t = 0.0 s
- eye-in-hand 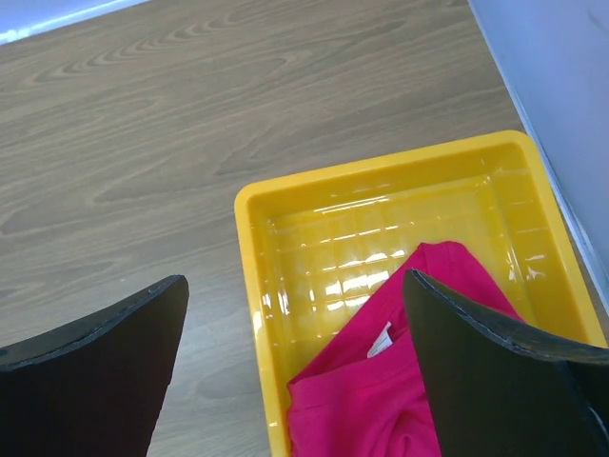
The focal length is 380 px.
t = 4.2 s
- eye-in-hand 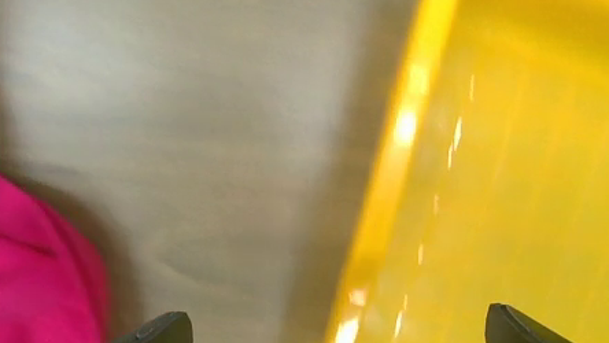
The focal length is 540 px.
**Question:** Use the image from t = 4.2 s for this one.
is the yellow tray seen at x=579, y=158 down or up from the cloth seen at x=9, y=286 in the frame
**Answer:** Up

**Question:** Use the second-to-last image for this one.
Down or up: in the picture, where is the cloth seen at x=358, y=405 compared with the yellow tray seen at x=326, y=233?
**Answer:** Down

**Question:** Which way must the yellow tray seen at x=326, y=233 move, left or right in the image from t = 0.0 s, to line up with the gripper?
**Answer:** Left

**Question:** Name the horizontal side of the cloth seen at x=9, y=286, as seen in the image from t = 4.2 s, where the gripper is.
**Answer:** Right

